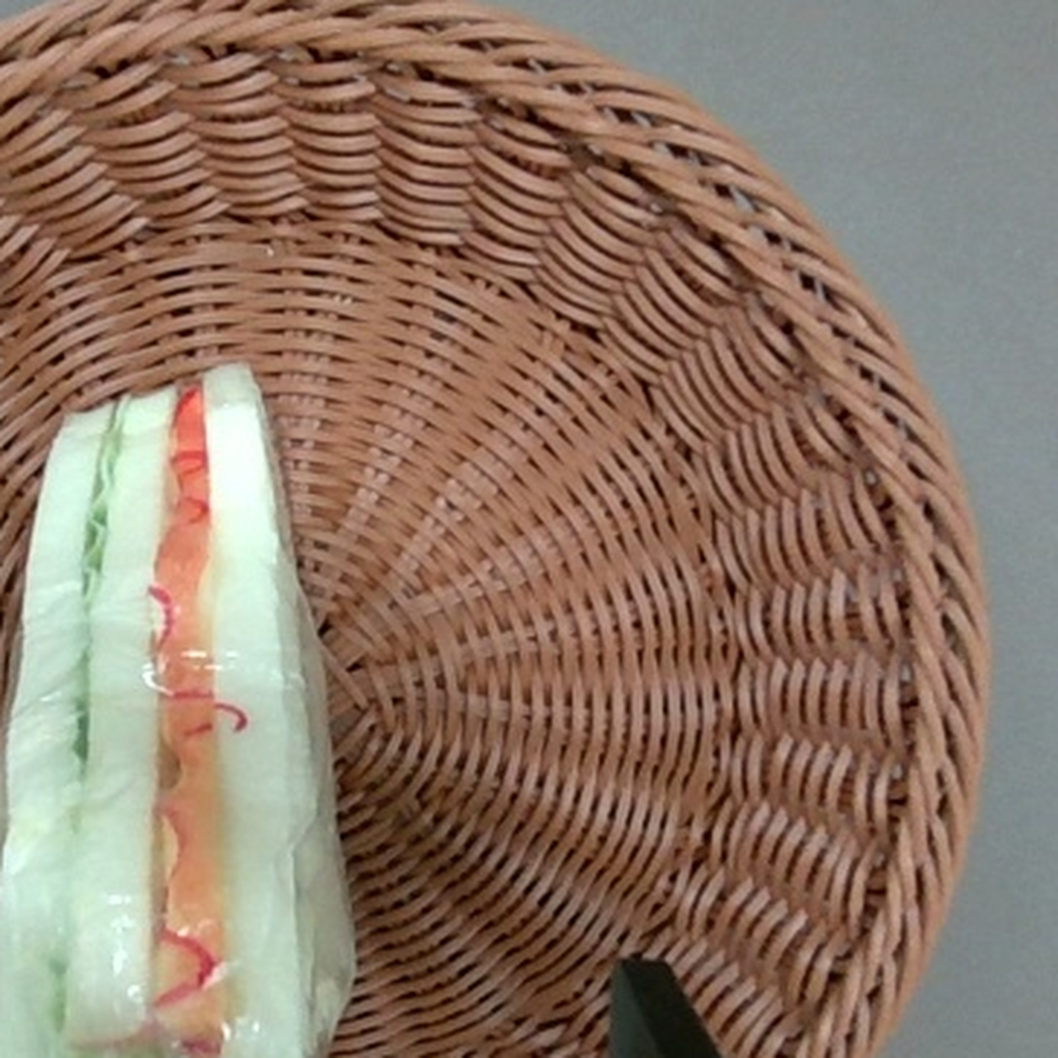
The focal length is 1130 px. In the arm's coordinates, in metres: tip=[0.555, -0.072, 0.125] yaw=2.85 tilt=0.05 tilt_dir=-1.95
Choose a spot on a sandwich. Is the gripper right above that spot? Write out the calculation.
Sandwich: at (158, 809)
Going straight down, the gripper lands at: (291, 949)
Error right in the picture: about -0.022 m
Error up in the picture: about 0.018 m
Picture right, in the arm's axes = (cos(yaw), sin(yaw)) = (cos(2.85), sin(2.85)) = (-0.958, 0.287)
Picture up, in the arm's axes = (-sin(yaw), cos(yaw)) = (-0.287, -0.958)
Move = error right * picture right + error up * picture up = -0.022 * (-0.958, 0.287) + 0.018 * (-0.287, -0.958) = (0.016, -0.024) m
Goal = tip + move = (0.555, -0.072) + (0.016, -0.024) = (0.571, -0.096) m
Length of the move = sqrt(0.016^2 + (-0.024)^2) = 0.029 m
Lined up (within 0.02 m)? 0.029 >= 0.02, so no
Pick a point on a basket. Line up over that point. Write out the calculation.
Basket: at (652, 486)
Going straight down, the gripper lands at: (291, 949)
Error right in the picture: about 0.081 m
Error up in the picture: about 0.069 m
Picture right, in the arm's axes = (cos(yaw), sin(yaw)) = (cos(2.85), sin(2.85)) = (-0.958, 0.287)
Picture up, in the arm's axes = (-sin(yaw), cos(yaw)) = (-0.287, -0.958)
Move = error right * picture right + error up * picture up = 0.081 * (-0.958, 0.287) + 0.069 * (-0.287, -0.958) = (-0.097, -0.043) m
Goal = tip + move = (0.555, -0.072) + (-0.097, -0.043) = (0.458, -0.115) m
Length of the move = sqrt((-0.097)^2 + (-0.043)^2) = 0.106 m
Already lined up (within 0.02 m)? 0.106 >= 0.02, so no
